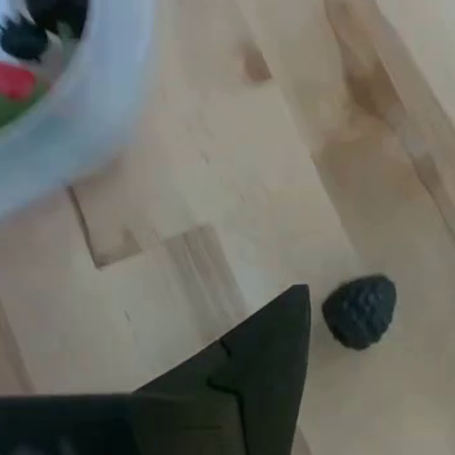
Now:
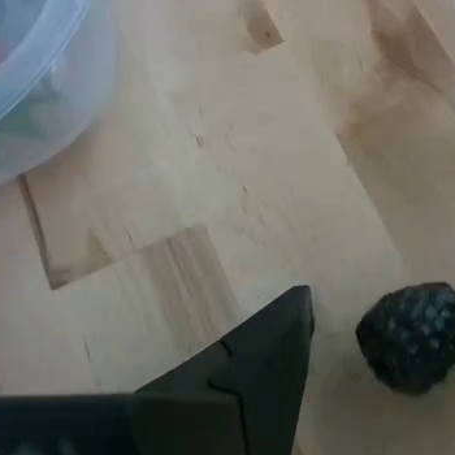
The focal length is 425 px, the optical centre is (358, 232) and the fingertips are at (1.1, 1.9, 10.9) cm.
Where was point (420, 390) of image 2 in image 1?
[363, 348]
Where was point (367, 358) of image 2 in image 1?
[329, 326]
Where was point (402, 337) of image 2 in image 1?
[353, 313]
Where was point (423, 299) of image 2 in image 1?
[367, 288]
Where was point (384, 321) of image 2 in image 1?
[340, 303]
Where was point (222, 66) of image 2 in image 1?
[224, 97]
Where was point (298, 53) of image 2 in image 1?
[284, 89]
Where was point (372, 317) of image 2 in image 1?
[332, 300]
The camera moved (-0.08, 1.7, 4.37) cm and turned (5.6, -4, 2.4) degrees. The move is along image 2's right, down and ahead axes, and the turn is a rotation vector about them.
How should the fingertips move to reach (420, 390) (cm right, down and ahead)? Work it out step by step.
Match in image 1: (363, 348)
Lens distortion: small
With the camera's turn undone = (363, 348) rotated by (-5.6, 4, -2.4) degrees = (399, 394)
Shift in x = 399 − 420 = -21 px
Pixels from centre = 399 − 358 = 41 px
Depth = (focal length × move right − pixels from centre × move ahead) / shift = (425 × (-0.08) − 41 × 4.37) / (-21) = (-34 − 179.17) / (-21) = -213.17 / (-21) = 10.2 cm
Right of the camera = (x − centre x) × depth / focal length = (420 − 358) × 10.2 / 425 = 1.5 cm
Down from the camera = (y − centre y) × depth / focal length = (390 − 232) × 10.2 / 425 = 3.8 cm
From the fingertips = (right, down, depth) − fingertips = (1.5, 3.8, 10.2) − (1.1, 1.9, 10.9) = (0.4, 1.9, -0.7) cm
Is that point where the fingertips would close? maybe
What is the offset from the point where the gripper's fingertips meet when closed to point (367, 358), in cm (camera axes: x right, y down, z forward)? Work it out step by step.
Match in image 1: (329, 326)
Lens distortion: small, but the parallax is too slight for a reliable depth
Depth ≈ 10.2 cm
Right of the camera = (x − centre x) × depth / focal length = (367 − 358) × 10.2 / 425 = 0.2 cm
Down from the camera = (y − centre y) × depth / focal length = (358 − 232) × 10.2 / 425 = 3.0 cm
From the fingertips = (right, down, depth) − fingertips = (0.2, 3.0, 10.2) − (1.1, 1.9, 10.9) = (-0.9, 1.1, -0.7) cm
Is that point where the fingertips would close? yes
